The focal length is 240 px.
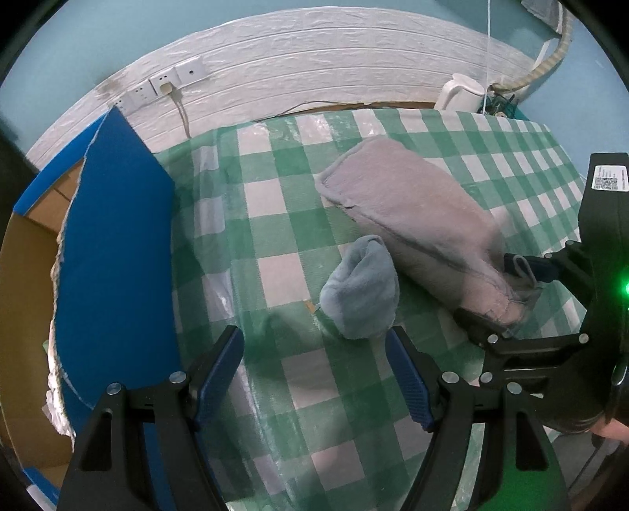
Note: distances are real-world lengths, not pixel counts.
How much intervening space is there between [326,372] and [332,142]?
7.78 inches

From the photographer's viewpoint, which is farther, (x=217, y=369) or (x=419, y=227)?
(x=419, y=227)

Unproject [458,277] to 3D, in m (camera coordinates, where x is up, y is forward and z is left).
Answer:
(-0.009, 0.145, -0.100)

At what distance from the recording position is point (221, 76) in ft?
1.661

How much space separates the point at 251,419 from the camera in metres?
0.133

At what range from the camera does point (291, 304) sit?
159 millimetres

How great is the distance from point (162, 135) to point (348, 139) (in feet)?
2.500

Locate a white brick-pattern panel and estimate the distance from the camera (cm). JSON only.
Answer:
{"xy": [314, 66], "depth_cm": 54.5}

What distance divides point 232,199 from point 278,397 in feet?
0.495

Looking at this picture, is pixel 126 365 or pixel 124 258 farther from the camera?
pixel 124 258

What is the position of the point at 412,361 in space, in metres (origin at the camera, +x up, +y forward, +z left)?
(-0.038, 0.083, -0.039)

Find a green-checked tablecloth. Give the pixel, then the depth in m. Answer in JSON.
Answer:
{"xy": [274, 204], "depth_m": 0.185}

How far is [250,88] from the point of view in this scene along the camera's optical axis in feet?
1.889

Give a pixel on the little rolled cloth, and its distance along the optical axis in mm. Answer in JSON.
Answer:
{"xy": [360, 295], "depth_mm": 127}

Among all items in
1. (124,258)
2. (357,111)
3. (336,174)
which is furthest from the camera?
(357,111)

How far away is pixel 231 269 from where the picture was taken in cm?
16.2

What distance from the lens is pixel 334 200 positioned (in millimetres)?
176

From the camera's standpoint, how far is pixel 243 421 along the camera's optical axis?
5.24 inches

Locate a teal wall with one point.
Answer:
[98, 35]

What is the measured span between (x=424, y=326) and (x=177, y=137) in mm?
891

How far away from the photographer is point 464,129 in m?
0.222
